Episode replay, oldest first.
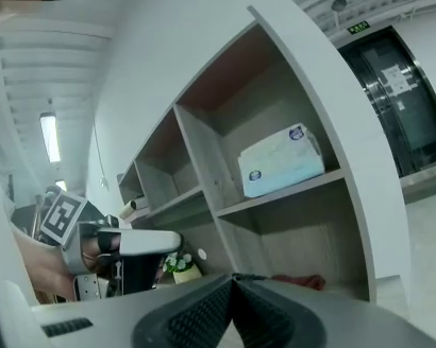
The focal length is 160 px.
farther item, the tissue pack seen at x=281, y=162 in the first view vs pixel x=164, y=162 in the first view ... Pixel x=164, y=162 in the first view
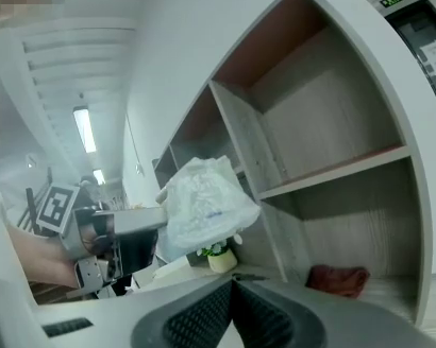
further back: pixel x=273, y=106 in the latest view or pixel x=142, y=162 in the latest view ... Pixel x=142, y=162 in the latest view
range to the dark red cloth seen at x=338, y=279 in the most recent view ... 25.1 cm
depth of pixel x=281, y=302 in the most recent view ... 5.7 cm
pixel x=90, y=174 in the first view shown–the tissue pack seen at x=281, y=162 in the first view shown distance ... 295.8 cm
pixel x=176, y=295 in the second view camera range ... 7.0 cm
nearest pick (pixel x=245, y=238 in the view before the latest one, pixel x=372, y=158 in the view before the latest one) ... Pixel x=372, y=158 in the view before the latest one
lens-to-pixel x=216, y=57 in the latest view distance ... 50.1 cm
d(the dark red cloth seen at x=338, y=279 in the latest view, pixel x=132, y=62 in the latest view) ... 212.3 cm
